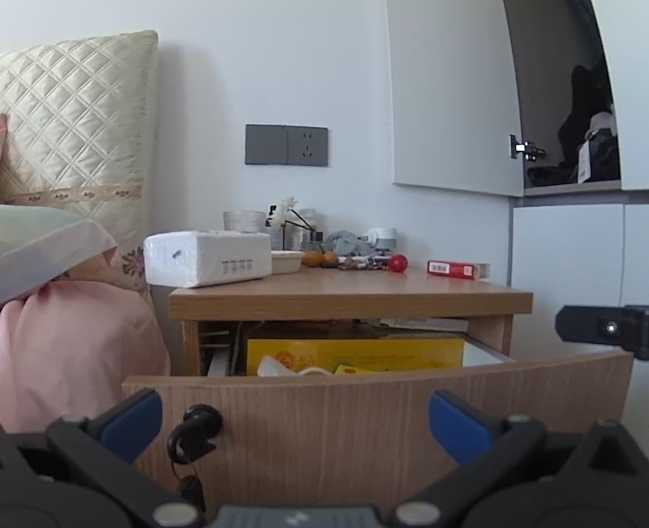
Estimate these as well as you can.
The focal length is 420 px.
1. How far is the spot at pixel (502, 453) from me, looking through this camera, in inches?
2.9 in
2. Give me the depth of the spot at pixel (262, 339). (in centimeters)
43.0 cm
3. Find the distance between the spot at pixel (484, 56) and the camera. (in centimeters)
88.2 cm
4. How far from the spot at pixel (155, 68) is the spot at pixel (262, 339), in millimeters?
598 mm
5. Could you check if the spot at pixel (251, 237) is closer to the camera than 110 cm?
Yes
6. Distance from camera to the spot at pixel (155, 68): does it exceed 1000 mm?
No
